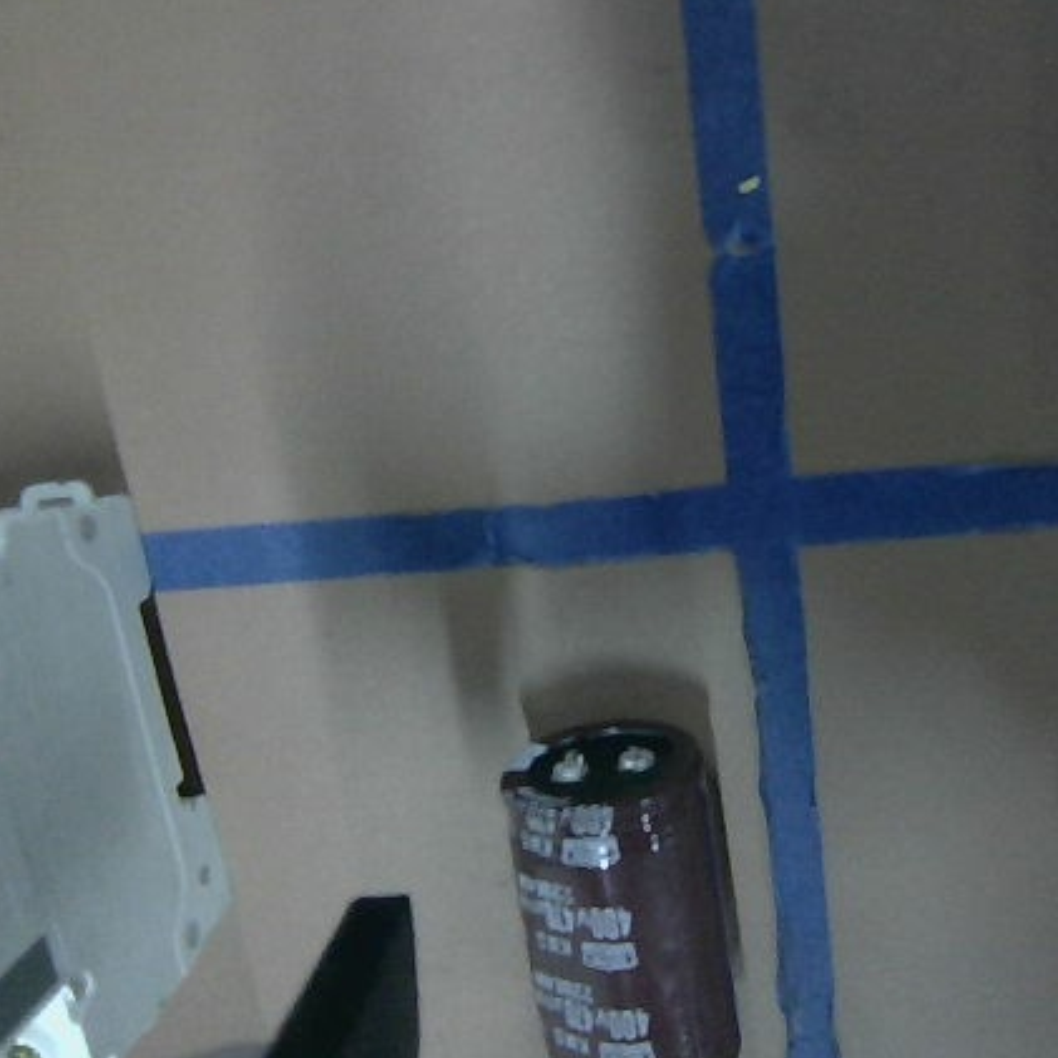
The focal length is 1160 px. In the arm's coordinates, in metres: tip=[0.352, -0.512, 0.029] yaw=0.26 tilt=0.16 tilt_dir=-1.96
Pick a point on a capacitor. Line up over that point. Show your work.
Capacitor: at (609, 802)
Spot straight below the gripper: (764, 812)
Offset right in the picture ≈ -0.021 m
Offset up in the picture ≈ 0.014 m
Picture right, in the arm's axes = (cos(yaw), sin(yaw)) = (cos(0.26), sin(0.26)) = (0.966, 0.257)
Picture up, in the arm's axes = (-sin(yaw), cos(yaw)) = (-0.257, 0.966)
Move = offset right × picture right + offset up × picture up = -0.021 × (0.966, 0.257) + 0.014 × (-0.257, 0.966) = (-0.024, 0.008) m
New position = tip + move = (0.352, -0.512) + (-0.024, 0.008) = (0.328, -0.504) m
Length of the move = √((-0.024)² + 0.008²) = 0.025 m
Already lined up (within 0.02 m)? 0.025 ≥ 0.02, so no
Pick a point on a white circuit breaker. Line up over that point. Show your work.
White circuit breaker: at (41, 865)
Spot straight below the gripper: (764, 812)
Offset right in the picture ≈ -0.095 m
Offset up in the picture ≈ 0.011 m, after correcting for the viewing angle (in raw pixels, the point is below the landing spot)
Picture right, in the arm's axes = (cos(yaw), sin(yaw)) = (cos(0.26), sin(0.26)) = (0.966, 0.257)
Picture up, in the arm's axes = (-sin(yaw), cos(yaw)) = (-0.257, 0.966)
Move = offset right × picture right + offset up × picture up = -0.095 × (0.966, 0.257) + 0.011 × (-0.257, 0.966) = (-0.095, -0.014) m
New position = tip + move = (0.352, -0.512) + (-0.095, -0.014) = (0.257, -0.526) m
Length of the move = √((-0.095)² + (-0.014)²) = 0.096 m
Already lined up (within 0.02 m)? 0.096 ≥ 0.02, so no
